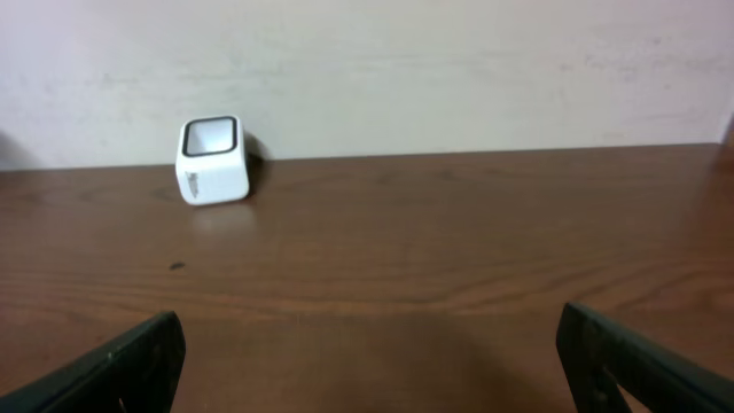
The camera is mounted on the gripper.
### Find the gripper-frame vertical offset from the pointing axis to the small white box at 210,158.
7.1 cm down

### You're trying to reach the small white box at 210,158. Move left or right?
left

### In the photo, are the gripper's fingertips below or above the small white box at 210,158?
below

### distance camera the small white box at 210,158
about 46.9 cm

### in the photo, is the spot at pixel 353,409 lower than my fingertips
yes

